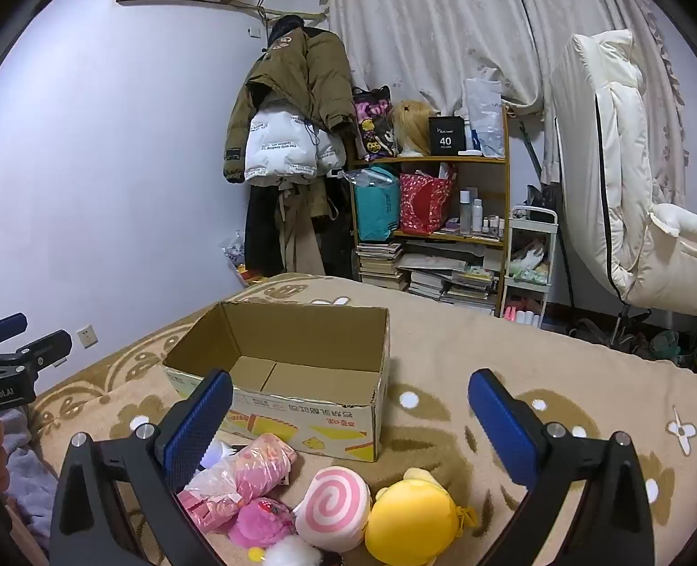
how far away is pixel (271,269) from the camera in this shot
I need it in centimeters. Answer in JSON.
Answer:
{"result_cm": 134.0}
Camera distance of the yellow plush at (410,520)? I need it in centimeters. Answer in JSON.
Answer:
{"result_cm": 16.4}
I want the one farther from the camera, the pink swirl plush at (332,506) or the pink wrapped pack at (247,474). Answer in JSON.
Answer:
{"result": "pink wrapped pack"}
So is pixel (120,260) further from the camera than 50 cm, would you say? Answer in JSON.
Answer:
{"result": true}
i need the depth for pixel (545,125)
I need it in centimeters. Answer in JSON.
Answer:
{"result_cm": 79.9}
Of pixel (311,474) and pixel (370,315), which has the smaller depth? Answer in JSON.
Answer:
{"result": "pixel (311,474)"}
